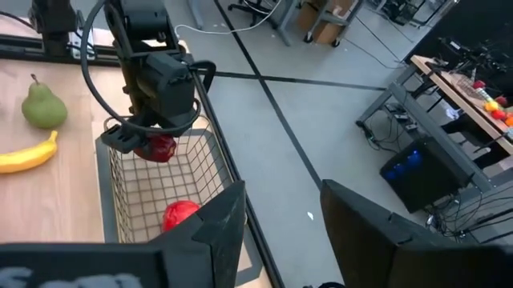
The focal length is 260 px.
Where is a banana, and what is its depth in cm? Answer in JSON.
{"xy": [20, 160], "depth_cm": 48.2}
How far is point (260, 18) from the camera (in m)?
3.29
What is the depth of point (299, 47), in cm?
342.2
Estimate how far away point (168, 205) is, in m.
0.58
